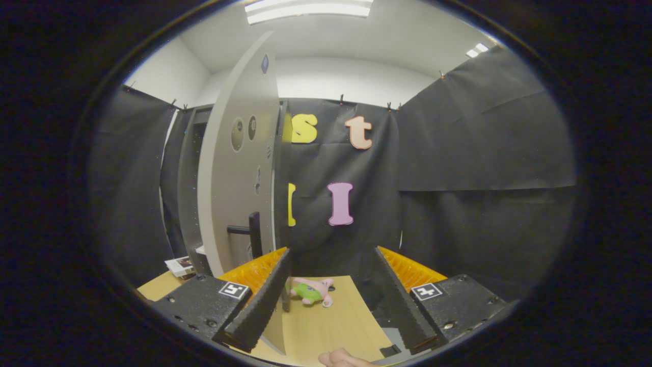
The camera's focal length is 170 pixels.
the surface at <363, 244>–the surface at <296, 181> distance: 67.8cm.
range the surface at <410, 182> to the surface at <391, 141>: 38.5cm.
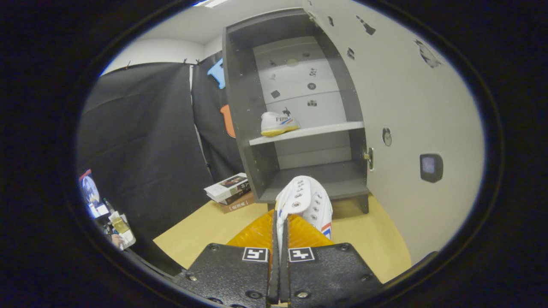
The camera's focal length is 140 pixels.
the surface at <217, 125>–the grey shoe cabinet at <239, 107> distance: 71.1cm.
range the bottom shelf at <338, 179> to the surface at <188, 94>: 135.1cm.
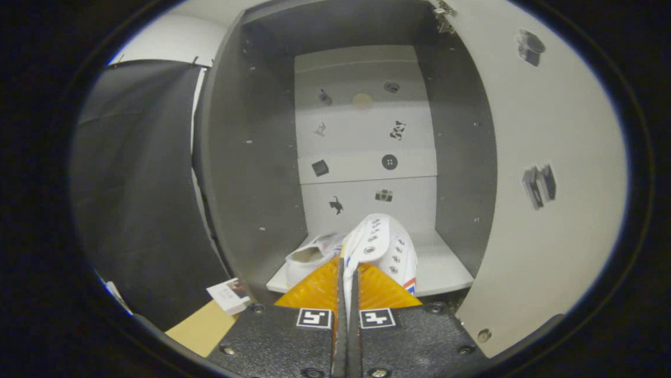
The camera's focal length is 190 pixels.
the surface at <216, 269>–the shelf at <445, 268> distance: 113.8cm.
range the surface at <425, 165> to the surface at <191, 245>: 111.9cm.
